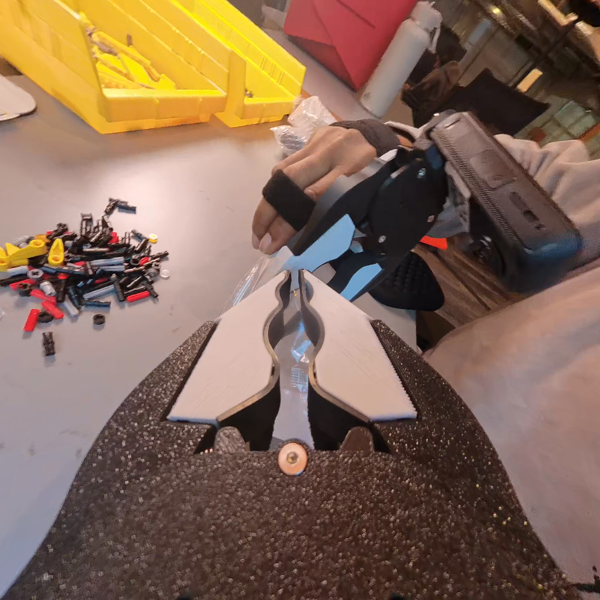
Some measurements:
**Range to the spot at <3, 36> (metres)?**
0.266 m

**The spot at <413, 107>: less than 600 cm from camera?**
yes

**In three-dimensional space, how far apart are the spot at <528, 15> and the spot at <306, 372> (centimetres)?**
716.7 cm

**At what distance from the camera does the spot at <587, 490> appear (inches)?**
6.4 in

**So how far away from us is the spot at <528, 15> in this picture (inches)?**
162.2 in

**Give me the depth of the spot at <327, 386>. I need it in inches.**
2.8 in

